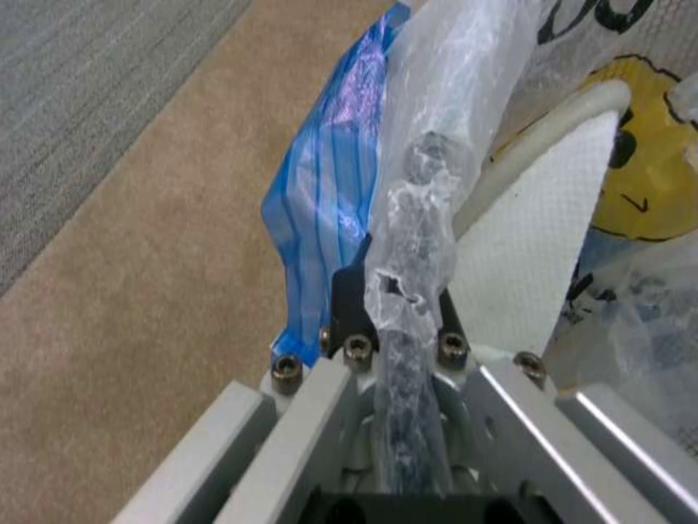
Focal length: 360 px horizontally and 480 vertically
Pixel (x=113, y=333) and pixel (x=86, y=448): distance?
(1) 354 mm
(2) 188 mm
(3) 100 mm
(3) 100 mm
Tell me whether pixel (x=86, y=448) is closer to the camera than pixel (x=249, y=286).
(1) No
(2) Yes
(2) Yes
Pixel (x=60, y=344) and pixel (x=249, y=286): distance?
(1) 112 mm
(2) 57 mm
(3) 218 mm
(3) 218 mm
i need the depth for pixel (x=526, y=210)
(1) 282 mm
(2) 146 mm
(3) 75 mm
(2) 146 mm
I'd like to know which is nearer the camera: pixel (x=60, y=344) or pixel (x=267, y=78).
(1) pixel (x=267, y=78)
(2) pixel (x=60, y=344)
(2) pixel (x=60, y=344)
Quick check: how far is pixel (x=56, y=326) from pixel (x=526, y=210)?
(1) 501 mm
(2) 321 mm
(1) 501 mm
please estimate depth for pixel (x=56, y=326)
(1) 88 mm
(2) 191 mm
(3) 413 mm
(4) 895 mm
(3) 413 mm
